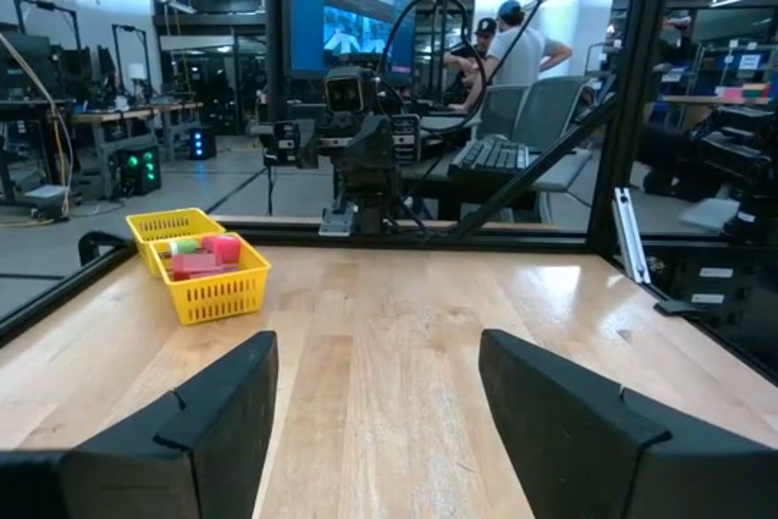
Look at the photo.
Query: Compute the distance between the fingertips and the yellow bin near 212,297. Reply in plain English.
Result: Straight-line range from the fingertips to the yellow bin near 212,297: 41.0 centimetres.
